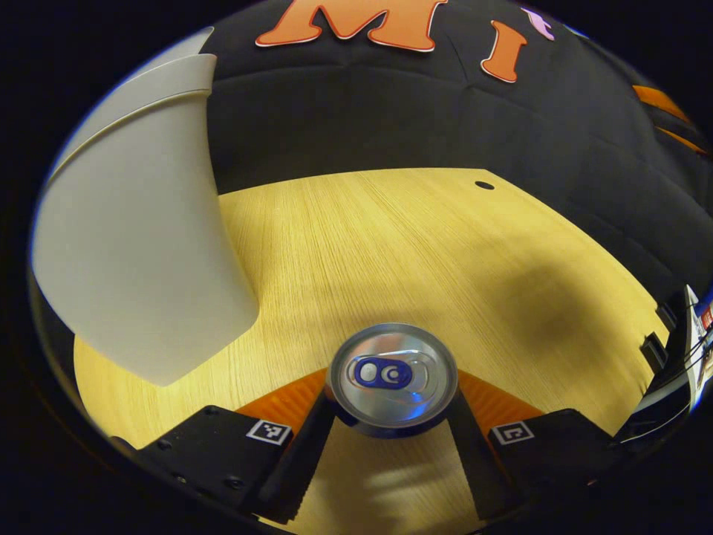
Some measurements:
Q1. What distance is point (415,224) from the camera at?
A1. Estimated at 40.2 cm.

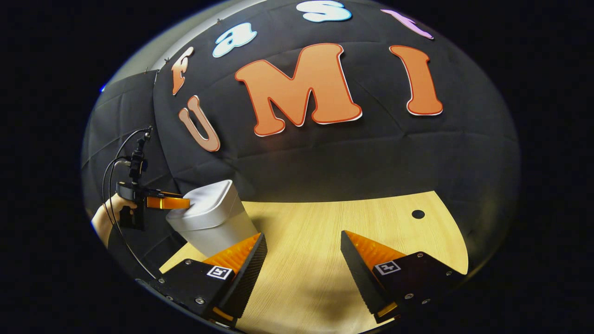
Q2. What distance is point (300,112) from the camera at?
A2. Estimated at 46.5 cm.

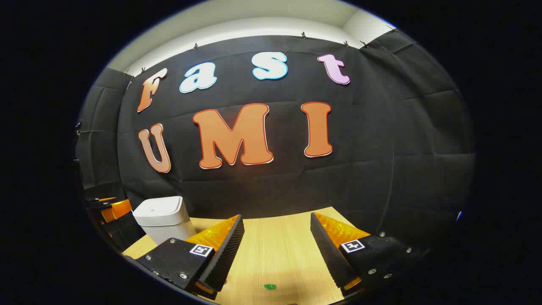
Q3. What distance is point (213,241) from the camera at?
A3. Estimated at 8.4 cm.

